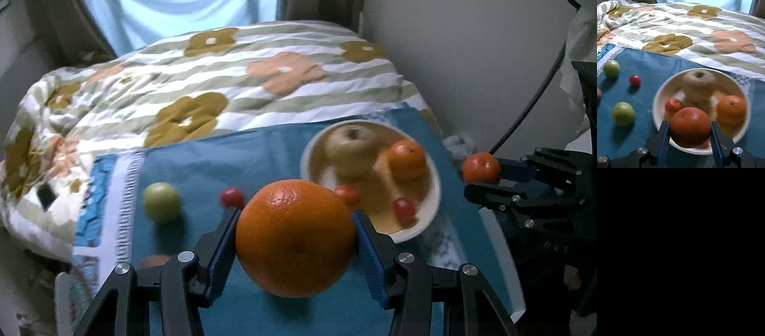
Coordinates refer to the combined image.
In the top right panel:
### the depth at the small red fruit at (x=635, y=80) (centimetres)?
33.0

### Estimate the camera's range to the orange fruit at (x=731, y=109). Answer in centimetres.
23.7

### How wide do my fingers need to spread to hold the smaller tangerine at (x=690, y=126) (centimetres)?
3.3

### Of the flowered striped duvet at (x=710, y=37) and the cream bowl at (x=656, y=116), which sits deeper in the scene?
flowered striped duvet

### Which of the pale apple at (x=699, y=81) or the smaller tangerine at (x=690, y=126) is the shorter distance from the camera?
smaller tangerine

